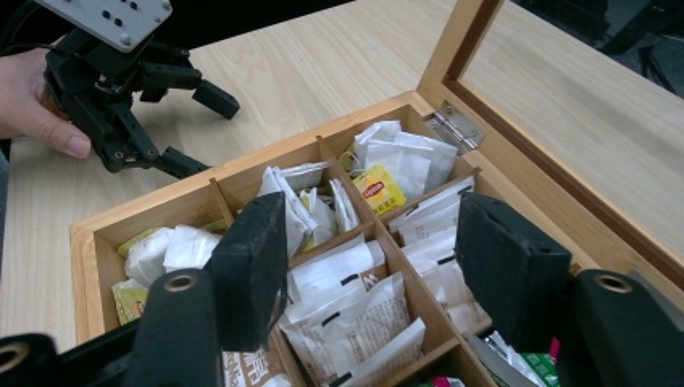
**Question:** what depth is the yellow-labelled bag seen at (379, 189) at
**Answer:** Roughly 21.4 centimeters

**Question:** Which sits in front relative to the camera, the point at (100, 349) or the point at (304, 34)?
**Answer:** The point at (100, 349)

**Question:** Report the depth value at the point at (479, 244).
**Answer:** Roughly 8.7 centimeters

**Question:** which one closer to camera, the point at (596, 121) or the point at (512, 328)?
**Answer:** The point at (512, 328)

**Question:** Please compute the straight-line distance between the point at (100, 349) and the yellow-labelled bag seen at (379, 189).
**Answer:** Roughly 16.9 centimeters

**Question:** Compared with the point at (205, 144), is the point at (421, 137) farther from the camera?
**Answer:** No

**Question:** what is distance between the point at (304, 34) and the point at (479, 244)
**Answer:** Roughly 41.0 centimeters

